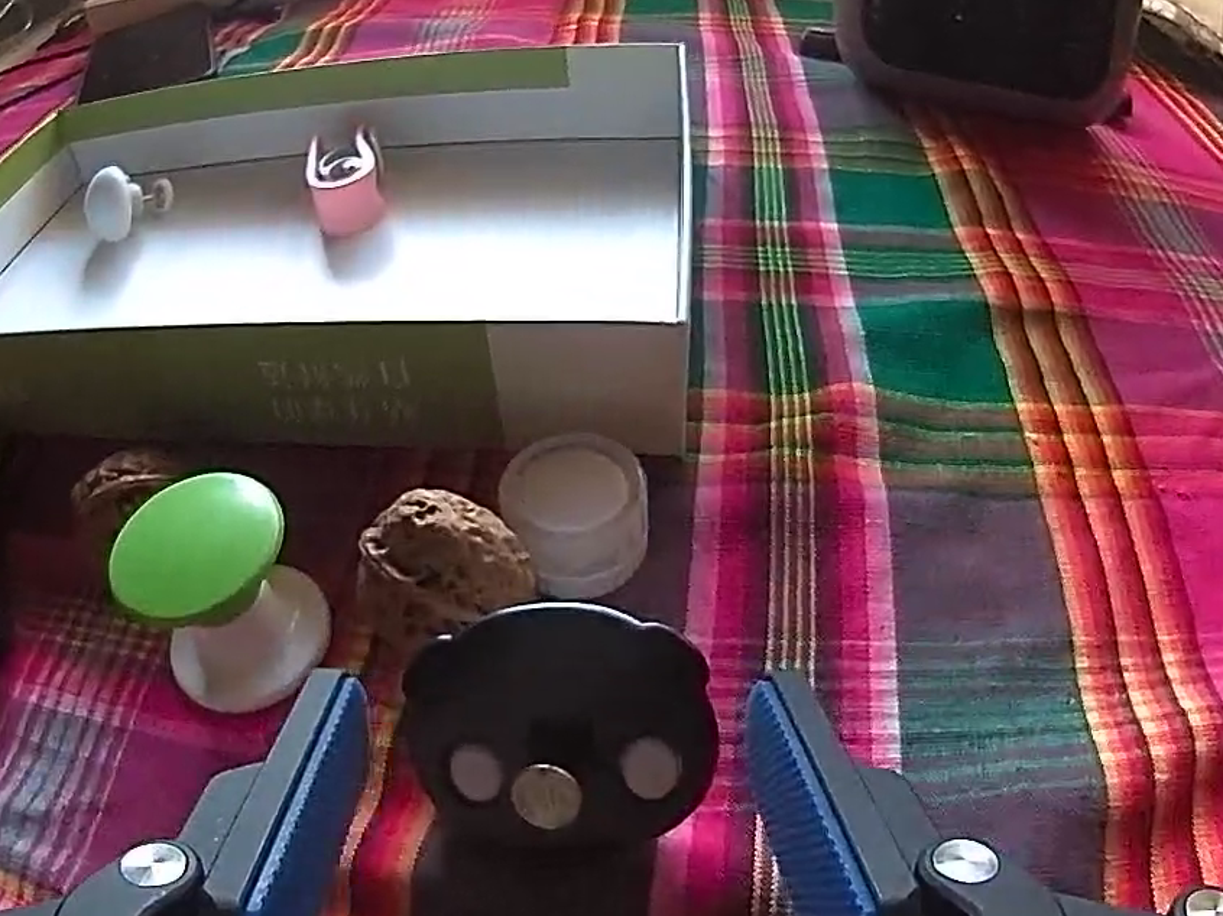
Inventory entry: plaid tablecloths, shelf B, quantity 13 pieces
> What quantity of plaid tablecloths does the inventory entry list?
13 pieces
> Please compare the white knob at [114, 202] and the black round mount at [555, 741] and say which is nearer to the camera.
The black round mount.
> Can you estimate how wide the black round mount at [555, 741] actually is?
Around 45 mm.
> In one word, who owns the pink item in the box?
Unknown
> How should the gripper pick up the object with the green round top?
Close the jaws gently around its narrow white stem, just below the green top.
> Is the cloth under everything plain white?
No, it's a colourful plaid.
